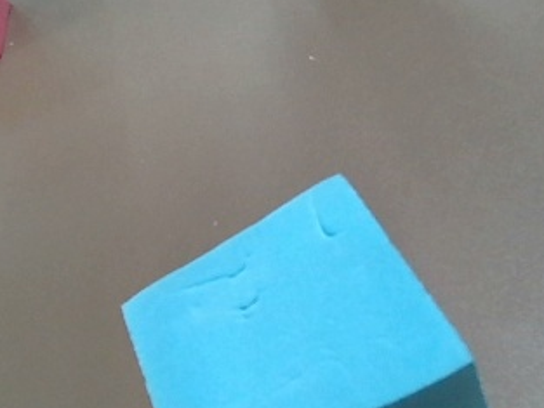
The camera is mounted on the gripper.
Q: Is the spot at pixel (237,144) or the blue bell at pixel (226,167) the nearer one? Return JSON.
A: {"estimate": null}
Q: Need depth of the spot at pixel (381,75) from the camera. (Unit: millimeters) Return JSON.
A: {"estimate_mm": 271}
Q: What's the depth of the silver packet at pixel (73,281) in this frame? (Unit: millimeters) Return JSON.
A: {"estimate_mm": null}
